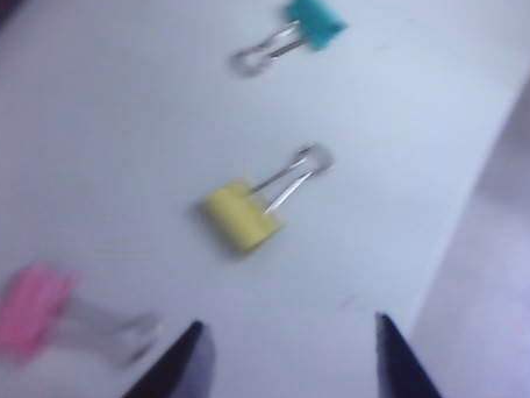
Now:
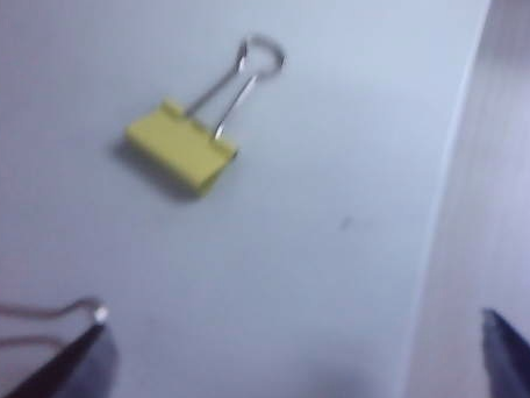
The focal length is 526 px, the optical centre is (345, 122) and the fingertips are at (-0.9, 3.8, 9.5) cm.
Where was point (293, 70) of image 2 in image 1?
[336, 174]
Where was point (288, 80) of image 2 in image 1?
[331, 181]
